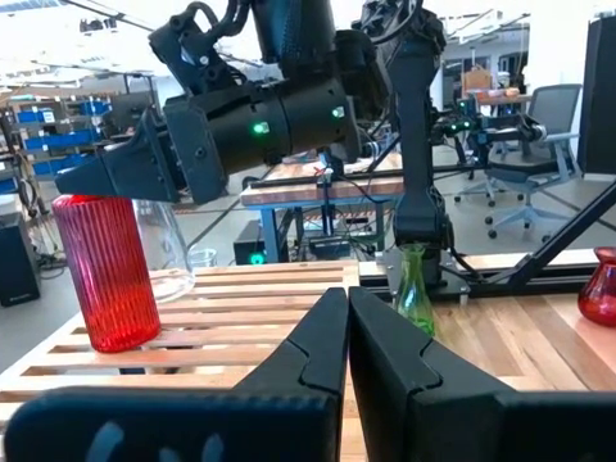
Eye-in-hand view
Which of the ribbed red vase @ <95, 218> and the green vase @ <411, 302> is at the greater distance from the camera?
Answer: The green vase.
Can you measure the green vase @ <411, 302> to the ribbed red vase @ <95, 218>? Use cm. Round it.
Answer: Approximately 43 cm.
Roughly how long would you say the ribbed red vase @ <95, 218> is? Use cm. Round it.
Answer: Approximately 11 cm.
